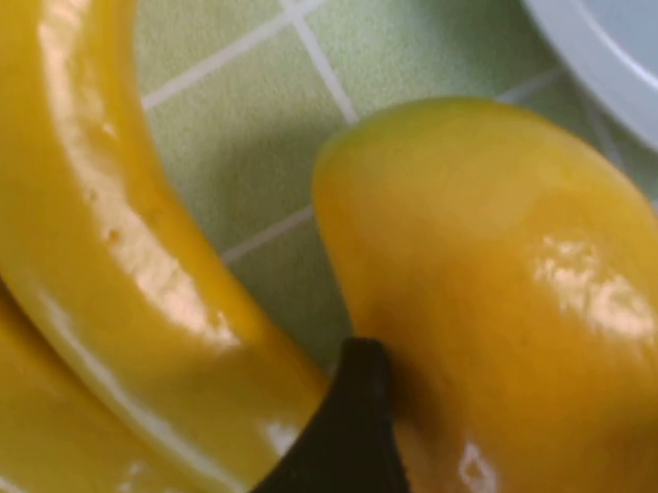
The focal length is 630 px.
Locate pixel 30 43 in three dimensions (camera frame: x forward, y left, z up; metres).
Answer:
(0.103, 0.048, 0.032)

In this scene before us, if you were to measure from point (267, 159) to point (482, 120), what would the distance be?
5.8cm

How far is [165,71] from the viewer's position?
0.478ft

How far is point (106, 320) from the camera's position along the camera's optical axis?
11.1 centimetres

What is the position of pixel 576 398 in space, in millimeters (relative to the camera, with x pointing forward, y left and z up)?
(94, -37, -23)

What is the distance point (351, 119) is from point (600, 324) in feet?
0.24

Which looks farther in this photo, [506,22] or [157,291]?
[506,22]

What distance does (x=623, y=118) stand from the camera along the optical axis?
140 millimetres

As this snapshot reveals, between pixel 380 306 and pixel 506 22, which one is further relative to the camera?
pixel 506 22

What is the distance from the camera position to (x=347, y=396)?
9.0 centimetres

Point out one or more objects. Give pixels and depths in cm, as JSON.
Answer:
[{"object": "banana", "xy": [113, 260], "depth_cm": 10.9}]

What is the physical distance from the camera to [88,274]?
109 millimetres

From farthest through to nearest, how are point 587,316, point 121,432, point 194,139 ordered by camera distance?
point 194,139 → point 121,432 → point 587,316

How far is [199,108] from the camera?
0.15 m

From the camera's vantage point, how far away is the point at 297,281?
15.6cm

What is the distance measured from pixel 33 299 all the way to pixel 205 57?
2.60 inches

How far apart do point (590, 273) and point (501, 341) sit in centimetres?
1.7

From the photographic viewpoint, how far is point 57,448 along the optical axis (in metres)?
0.12
